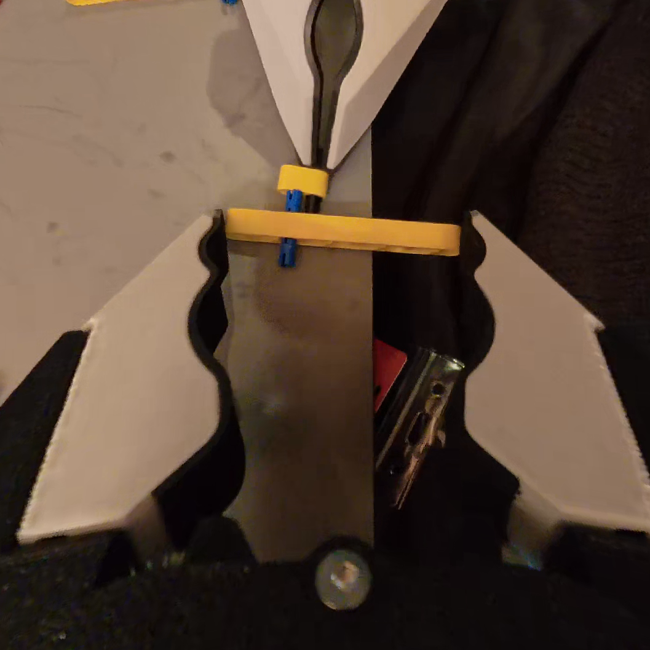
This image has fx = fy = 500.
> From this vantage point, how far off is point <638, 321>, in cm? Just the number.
18.5
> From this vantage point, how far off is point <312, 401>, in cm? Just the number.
14.9
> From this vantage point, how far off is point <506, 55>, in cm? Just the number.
22.9
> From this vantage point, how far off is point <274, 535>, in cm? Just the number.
14.3
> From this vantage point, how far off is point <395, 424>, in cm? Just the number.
15.3
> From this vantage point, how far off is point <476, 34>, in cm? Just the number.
27.6
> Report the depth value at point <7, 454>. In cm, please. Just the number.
7.3
